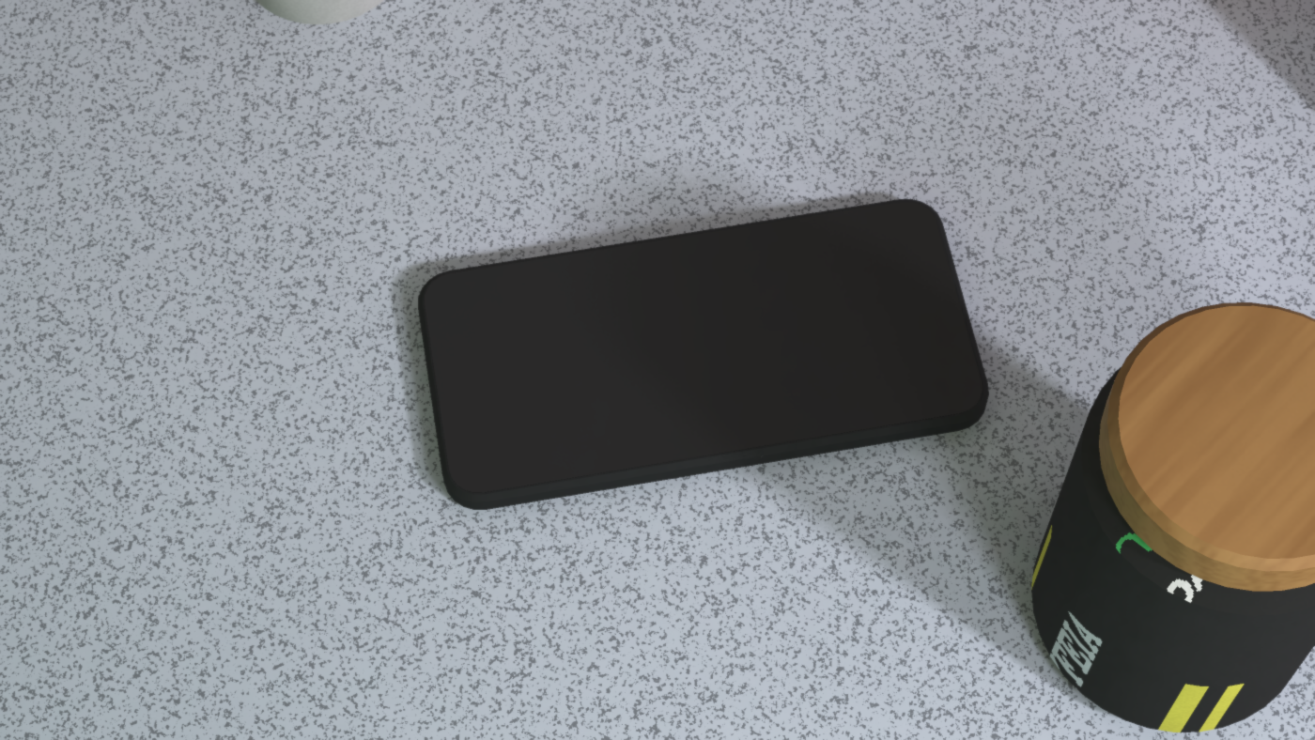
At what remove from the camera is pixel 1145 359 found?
476 millimetres

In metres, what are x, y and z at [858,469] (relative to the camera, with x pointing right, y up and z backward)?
(0.053, -0.026, -0.581)

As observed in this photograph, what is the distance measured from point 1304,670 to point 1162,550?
110mm

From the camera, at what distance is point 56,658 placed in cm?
55.8

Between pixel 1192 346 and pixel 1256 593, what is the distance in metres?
0.06

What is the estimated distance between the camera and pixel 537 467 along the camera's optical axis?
0.57 metres

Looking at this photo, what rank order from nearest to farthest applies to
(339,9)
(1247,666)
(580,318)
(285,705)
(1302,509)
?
(1302,509) → (1247,666) → (285,705) → (580,318) → (339,9)

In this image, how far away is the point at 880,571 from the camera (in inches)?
22.31

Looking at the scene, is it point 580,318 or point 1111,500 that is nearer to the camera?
point 1111,500

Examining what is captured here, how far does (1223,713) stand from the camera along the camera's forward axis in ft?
1.73

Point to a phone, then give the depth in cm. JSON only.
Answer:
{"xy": [698, 353], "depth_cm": 58.8}

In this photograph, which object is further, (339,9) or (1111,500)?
(339,9)

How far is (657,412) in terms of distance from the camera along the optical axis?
0.58 meters

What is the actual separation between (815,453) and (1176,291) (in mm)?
114

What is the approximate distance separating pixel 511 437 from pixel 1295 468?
20.8 centimetres

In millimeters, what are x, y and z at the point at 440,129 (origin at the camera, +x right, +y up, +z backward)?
(-63, 70, -633)

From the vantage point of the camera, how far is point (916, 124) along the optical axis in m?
0.63

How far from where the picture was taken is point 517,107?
2.087 feet
